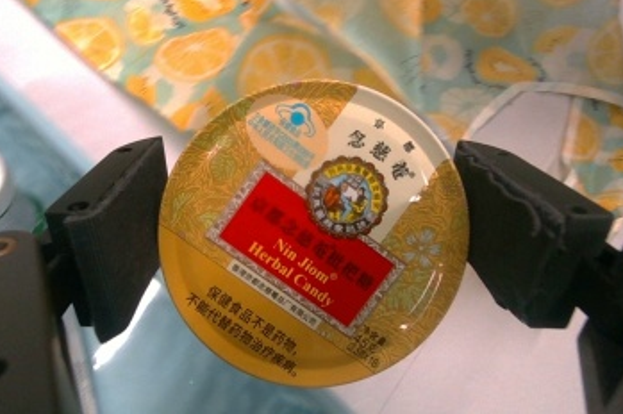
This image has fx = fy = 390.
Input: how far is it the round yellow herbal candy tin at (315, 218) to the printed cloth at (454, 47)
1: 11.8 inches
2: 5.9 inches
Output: 1: 11.8 inches
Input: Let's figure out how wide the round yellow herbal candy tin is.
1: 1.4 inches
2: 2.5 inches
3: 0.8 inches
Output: 2: 2.5 inches
